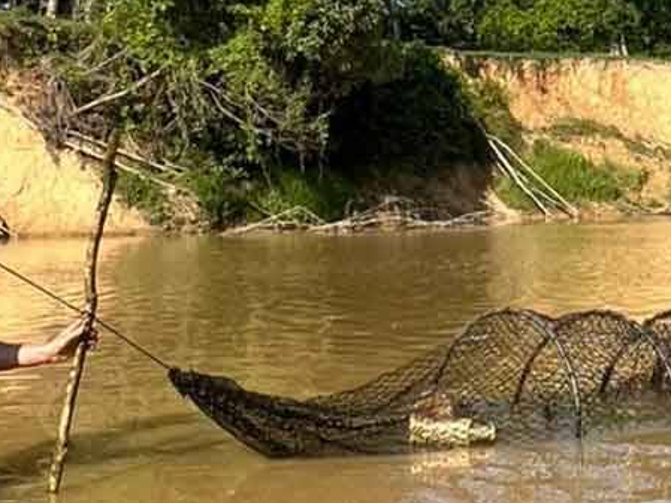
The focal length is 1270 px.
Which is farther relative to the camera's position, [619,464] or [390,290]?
[390,290]

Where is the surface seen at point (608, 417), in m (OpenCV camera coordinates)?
(1.69, 1.03, 7.77)

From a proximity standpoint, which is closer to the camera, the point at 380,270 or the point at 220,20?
the point at 380,270

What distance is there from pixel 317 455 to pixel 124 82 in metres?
21.2

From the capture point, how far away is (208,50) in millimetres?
25893

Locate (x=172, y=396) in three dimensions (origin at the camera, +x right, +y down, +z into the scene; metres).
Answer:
(-1.13, 1.01, 8.99)

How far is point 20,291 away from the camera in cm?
1532

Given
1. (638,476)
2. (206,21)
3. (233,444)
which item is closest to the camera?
(638,476)

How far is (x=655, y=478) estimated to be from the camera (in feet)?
20.6

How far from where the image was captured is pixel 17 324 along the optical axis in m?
12.5

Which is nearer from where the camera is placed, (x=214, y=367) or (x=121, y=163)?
(x=214, y=367)

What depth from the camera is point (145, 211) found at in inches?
1040

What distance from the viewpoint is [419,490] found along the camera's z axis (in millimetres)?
6237

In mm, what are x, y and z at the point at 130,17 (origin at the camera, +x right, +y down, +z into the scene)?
(-4048, -4667, 25722)

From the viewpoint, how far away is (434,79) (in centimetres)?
3407

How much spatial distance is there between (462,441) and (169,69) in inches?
788

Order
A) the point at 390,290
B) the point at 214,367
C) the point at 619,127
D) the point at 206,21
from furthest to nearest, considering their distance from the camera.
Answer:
the point at 619,127 → the point at 206,21 → the point at 390,290 → the point at 214,367

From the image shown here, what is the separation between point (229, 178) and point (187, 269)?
29.3 ft

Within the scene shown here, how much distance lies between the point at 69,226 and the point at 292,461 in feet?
64.1

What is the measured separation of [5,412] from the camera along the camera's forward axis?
8.59 metres

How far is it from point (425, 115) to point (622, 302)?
1950 centimetres

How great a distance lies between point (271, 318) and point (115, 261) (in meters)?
7.00

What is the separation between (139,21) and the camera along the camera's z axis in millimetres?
25628
